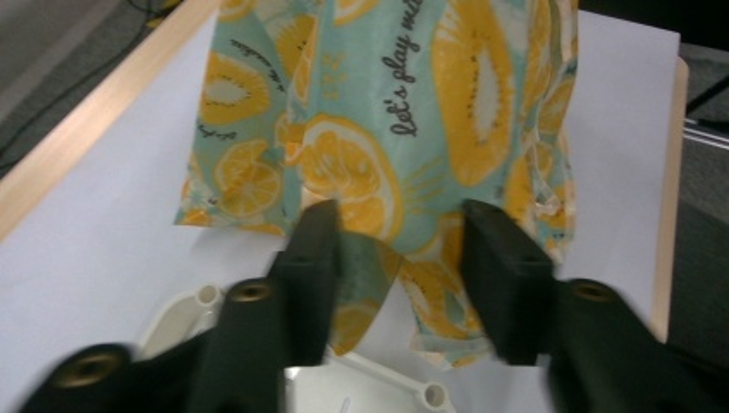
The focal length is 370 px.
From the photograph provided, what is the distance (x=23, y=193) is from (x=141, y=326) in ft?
0.628

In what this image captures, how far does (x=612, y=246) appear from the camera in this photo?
0.300 meters

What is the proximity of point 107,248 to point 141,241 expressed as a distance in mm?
28

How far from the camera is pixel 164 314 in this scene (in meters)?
0.248

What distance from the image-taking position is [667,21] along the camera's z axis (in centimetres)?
111.9

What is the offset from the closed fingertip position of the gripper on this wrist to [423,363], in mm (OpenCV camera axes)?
(32, 106, 152)

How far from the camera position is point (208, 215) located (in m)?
0.277

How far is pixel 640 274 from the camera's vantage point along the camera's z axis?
0.953 feet

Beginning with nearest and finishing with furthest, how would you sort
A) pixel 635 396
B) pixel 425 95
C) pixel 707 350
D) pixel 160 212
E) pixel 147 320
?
pixel 635 396
pixel 425 95
pixel 147 320
pixel 160 212
pixel 707 350

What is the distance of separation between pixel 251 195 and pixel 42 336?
19.1 cm

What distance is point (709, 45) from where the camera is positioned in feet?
3.741

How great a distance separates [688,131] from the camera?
1.115 meters

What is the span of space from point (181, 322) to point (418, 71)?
0.817 feet

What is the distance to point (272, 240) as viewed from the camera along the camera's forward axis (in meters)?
0.308

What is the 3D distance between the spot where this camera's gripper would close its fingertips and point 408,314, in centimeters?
18.7

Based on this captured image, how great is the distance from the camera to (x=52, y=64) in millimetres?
1289

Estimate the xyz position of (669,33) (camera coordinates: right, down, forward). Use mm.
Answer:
(337, -190, 407)

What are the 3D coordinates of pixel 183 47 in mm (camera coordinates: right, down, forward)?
(-202, -178, 414)

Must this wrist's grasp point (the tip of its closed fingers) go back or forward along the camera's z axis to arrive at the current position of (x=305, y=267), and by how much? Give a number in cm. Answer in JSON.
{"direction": "back", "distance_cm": 3.8}

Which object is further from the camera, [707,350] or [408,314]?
[707,350]

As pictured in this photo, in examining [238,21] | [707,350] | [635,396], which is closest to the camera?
[635,396]

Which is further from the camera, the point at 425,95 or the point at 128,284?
the point at 128,284

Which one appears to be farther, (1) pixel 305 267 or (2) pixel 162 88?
(2) pixel 162 88

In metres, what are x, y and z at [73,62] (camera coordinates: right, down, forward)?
(-1.017, -0.501, 1.292)

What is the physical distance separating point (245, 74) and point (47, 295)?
24.3cm

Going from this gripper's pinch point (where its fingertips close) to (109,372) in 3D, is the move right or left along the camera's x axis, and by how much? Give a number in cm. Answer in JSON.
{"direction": "left", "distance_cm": 4.8}

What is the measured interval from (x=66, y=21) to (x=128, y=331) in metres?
1.635
